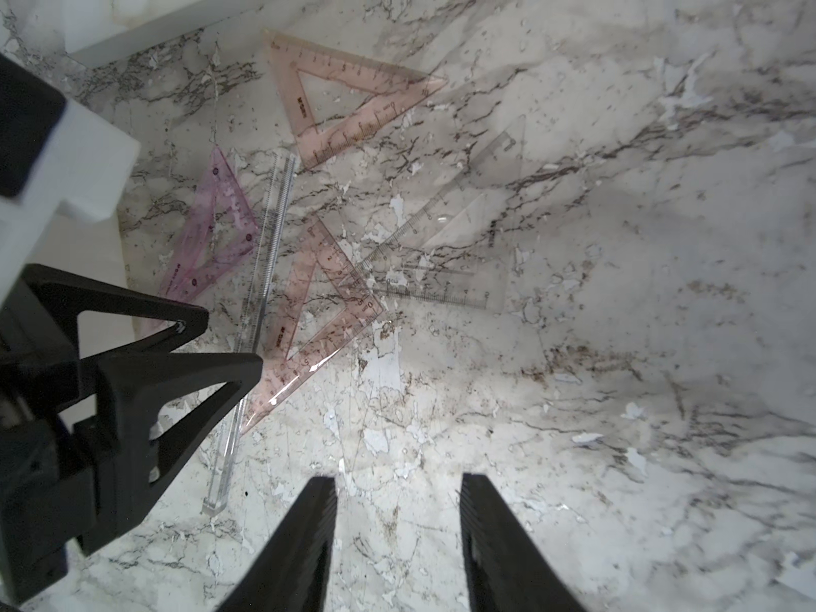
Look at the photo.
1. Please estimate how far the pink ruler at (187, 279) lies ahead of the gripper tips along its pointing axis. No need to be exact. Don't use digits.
Fourteen centimetres.
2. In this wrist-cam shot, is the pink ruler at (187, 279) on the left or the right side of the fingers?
Left.
